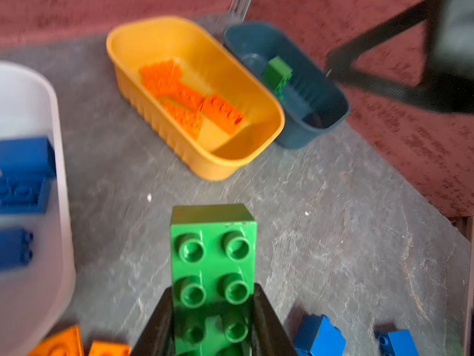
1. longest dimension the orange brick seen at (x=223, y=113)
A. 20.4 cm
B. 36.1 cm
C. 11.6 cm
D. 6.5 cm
D. 6.5 cm
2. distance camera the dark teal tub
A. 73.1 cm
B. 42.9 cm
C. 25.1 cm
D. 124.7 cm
B. 42.9 cm
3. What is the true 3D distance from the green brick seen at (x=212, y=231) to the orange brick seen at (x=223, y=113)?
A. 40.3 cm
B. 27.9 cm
B. 27.9 cm
